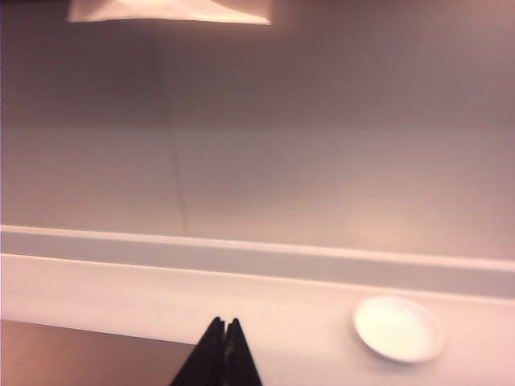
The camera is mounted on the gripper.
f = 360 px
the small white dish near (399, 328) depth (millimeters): 460
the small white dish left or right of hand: right
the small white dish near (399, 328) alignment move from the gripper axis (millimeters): right: 176 and down: 305
